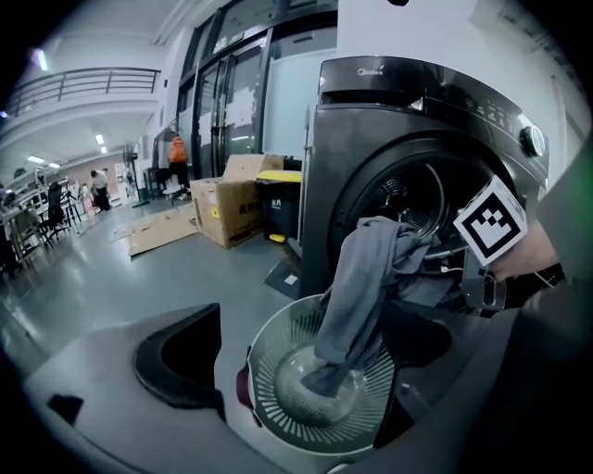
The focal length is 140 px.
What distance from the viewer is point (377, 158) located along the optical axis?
218mm

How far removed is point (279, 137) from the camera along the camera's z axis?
1383 millimetres

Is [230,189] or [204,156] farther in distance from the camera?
[204,156]

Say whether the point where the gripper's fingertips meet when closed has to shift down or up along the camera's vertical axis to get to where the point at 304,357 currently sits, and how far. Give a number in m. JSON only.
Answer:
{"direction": "down", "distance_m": 0.346}

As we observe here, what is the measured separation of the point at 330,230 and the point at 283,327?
10.52 inches

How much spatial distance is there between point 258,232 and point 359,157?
1.135 metres

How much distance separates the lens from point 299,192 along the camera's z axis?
0.846 m

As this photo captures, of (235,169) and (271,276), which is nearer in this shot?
(271,276)

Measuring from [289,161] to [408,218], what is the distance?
4.481 feet

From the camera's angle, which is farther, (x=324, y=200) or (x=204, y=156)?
(x=204, y=156)

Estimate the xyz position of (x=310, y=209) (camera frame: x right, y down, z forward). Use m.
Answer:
(0.026, -0.060, 0.319)

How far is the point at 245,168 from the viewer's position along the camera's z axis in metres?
1.107

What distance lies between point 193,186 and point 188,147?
82.84 inches

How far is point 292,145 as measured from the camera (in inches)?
53.94

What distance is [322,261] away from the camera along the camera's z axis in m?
0.354

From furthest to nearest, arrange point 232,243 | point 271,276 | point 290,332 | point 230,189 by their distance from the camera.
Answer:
point 232,243 > point 230,189 > point 271,276 > point 290,332

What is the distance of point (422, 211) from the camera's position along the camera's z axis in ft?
1.821

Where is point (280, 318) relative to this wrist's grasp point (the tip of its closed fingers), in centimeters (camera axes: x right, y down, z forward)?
(-5.2, 13.5, 18.2)

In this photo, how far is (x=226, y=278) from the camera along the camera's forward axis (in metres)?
0.731

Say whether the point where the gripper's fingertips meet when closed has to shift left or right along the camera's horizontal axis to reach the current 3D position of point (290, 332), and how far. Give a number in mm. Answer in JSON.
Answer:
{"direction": "left", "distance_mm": 34}

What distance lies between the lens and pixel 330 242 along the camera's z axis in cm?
32.9

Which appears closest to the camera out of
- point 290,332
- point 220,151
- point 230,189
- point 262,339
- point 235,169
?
point 262,339

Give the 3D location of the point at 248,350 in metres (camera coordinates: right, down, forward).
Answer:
(-0.091, 0.206, 0.202)

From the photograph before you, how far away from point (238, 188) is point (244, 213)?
0.651 feet

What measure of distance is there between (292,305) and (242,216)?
0.886 meters

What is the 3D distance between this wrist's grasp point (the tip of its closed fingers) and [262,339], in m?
0.228

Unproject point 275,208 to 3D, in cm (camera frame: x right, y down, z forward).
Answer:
(-17.1, -19.3, 98.3)
